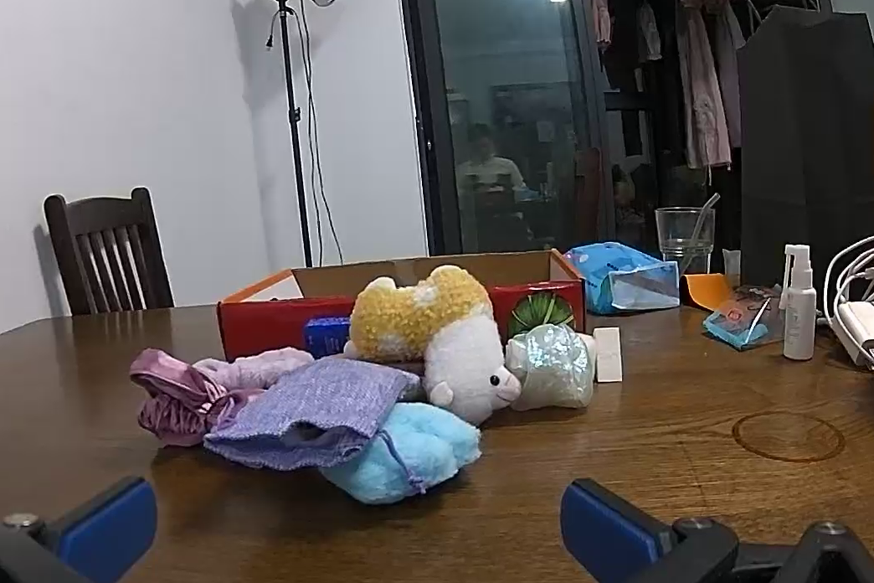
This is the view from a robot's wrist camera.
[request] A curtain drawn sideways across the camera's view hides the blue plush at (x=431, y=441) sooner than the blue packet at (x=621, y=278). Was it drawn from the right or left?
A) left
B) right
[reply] A)
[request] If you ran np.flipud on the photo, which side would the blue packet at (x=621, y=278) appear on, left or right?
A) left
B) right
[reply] B)
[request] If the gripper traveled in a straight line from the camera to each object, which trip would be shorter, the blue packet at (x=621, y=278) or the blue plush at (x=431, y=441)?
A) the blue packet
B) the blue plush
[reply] B)
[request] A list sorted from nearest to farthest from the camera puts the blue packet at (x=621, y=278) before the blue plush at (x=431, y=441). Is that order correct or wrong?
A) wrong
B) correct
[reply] A)
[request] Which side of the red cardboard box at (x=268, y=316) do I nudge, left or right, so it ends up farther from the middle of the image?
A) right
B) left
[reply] A)
